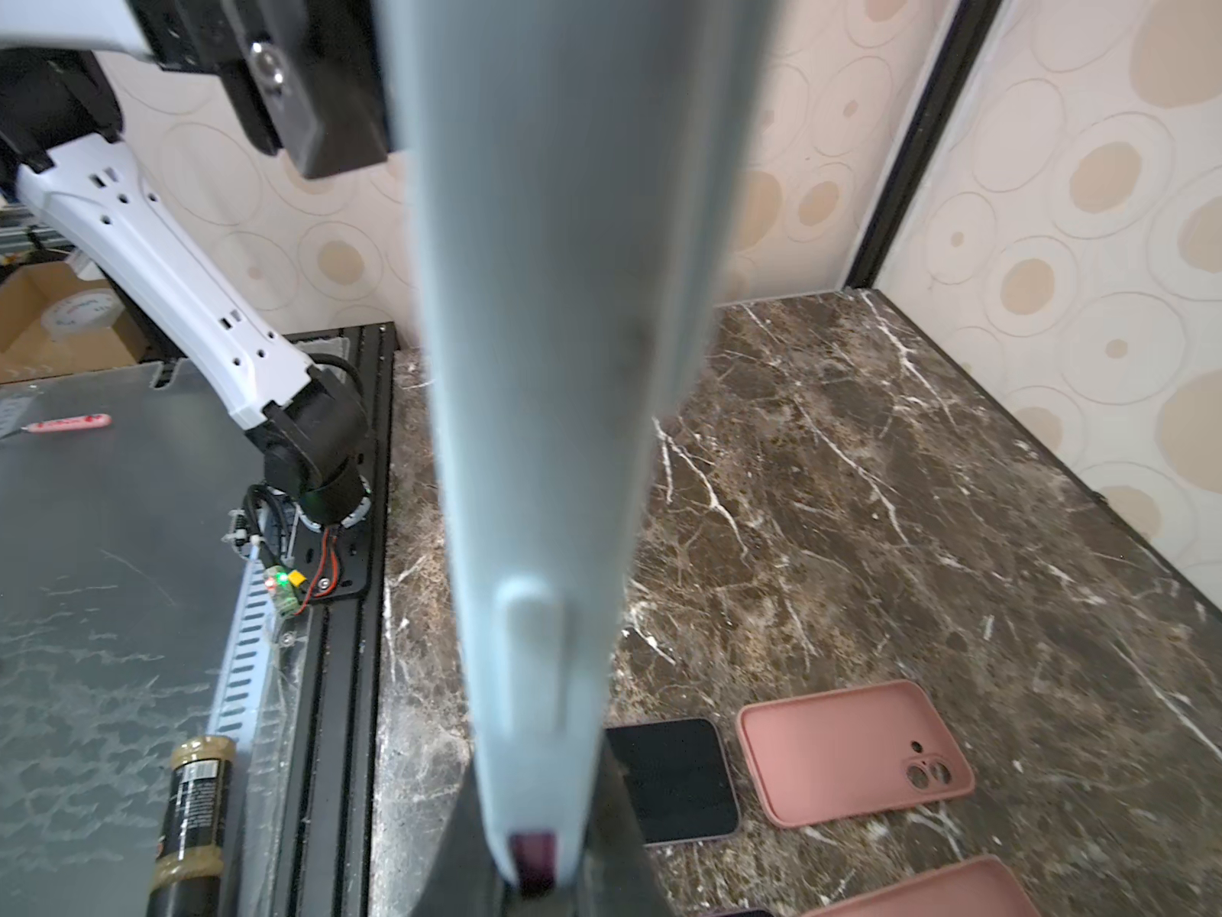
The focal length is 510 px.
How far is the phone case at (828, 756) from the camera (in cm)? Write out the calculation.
Real size ≈ 15.4 cm
Opposite edges: (749, 770), (951, 735)
Size in the image = √((951 − 749)² + (770 − 735)²) = 205 px
Distance from the camera = focal length × real size / size in the image = 510 × 15.4 / 205 = 38.3 cm
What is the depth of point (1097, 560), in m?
0.47
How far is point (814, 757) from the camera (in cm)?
37.3
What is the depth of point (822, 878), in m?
0.33
